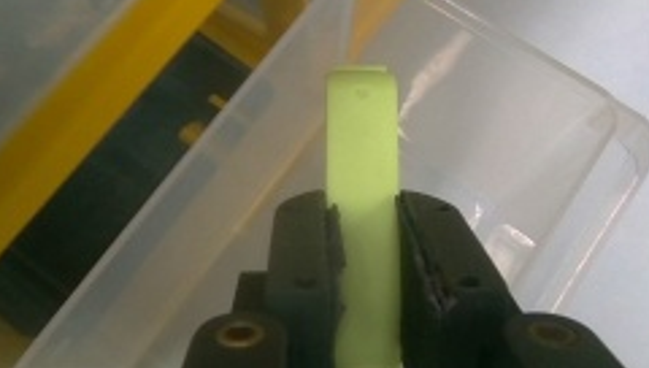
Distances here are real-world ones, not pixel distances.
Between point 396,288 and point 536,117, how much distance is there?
64mm

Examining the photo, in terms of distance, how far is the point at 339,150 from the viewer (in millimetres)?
91

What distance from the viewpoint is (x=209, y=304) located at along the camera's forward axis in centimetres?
20.0

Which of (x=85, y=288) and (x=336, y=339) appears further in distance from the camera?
(x=85, y=288)

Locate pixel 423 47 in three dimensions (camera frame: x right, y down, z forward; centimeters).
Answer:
(2.4, -3.3, 14.4)

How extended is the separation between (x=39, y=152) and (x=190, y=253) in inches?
2.86

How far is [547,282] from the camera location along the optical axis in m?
0.21

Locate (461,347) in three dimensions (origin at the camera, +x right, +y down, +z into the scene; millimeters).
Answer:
(17, 20, 72)

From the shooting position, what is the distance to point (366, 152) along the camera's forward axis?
0.09 m

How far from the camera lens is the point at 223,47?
20.1cm

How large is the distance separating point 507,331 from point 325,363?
0.075 feet

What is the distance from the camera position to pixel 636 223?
0.22 meters

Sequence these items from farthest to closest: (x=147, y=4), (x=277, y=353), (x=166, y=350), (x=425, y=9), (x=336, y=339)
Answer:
(x=166, y=350)
(x=425, y=9)
(x=147, y=4)
(x=336, y=339)
(x=277, y=353)

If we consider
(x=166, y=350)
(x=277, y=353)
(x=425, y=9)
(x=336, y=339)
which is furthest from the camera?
(x=166, y=350)

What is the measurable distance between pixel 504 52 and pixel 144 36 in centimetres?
7.5

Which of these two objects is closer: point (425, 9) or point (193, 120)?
point (425, 9)

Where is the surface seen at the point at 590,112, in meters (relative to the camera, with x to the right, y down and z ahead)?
(0.055, -0.015, 0.124)

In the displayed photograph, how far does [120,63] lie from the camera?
0.11m

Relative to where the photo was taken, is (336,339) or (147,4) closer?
(336,339)

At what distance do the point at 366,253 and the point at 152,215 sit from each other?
0.176ft

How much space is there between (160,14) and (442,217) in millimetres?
63

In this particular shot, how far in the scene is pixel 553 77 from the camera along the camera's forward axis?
127mm

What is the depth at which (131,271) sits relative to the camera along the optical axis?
13.0cm
